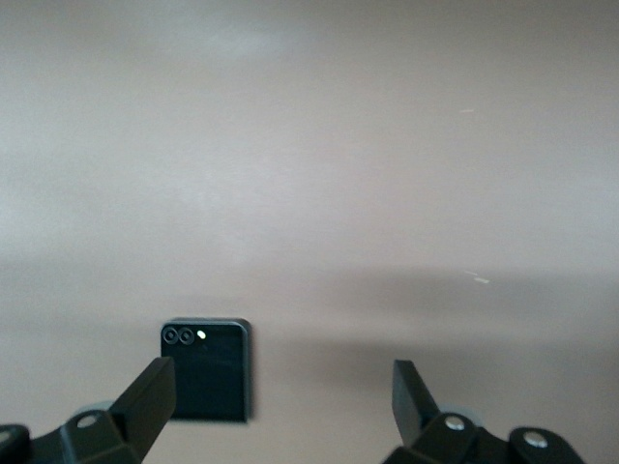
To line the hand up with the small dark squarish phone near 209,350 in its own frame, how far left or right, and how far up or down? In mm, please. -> 73 mm to the left, 55 mm down
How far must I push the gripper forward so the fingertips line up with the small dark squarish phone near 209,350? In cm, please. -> around 14.2 cm
